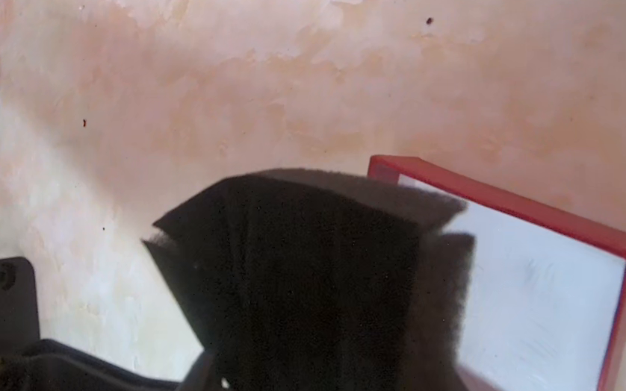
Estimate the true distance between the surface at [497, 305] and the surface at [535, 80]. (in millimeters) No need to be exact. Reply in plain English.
Roughly 73 mm in a straight line.
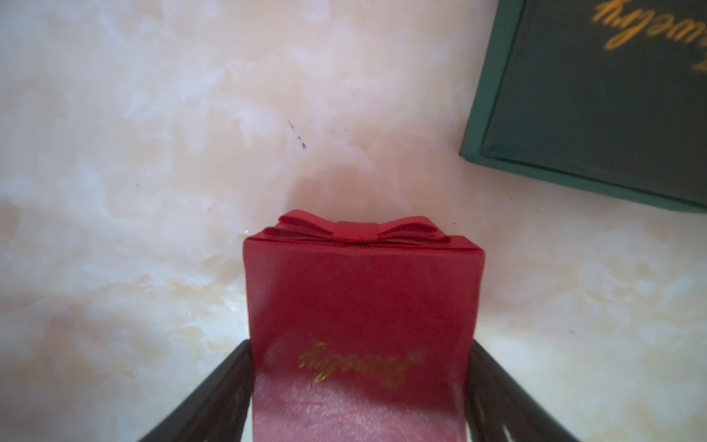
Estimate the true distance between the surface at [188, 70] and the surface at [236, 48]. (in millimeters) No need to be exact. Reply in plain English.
Roughly 25 mm in a straight line.
